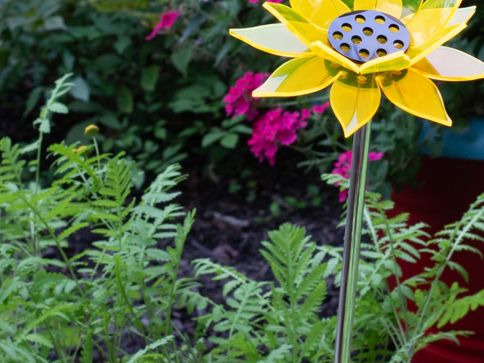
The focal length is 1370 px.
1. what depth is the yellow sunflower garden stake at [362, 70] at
1.058 meters
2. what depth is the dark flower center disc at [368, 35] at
1.100 meters
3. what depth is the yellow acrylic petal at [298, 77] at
1.118 meters
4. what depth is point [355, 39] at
1.096 meters
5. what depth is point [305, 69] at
1.129 meters
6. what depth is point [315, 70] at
1.131 meters
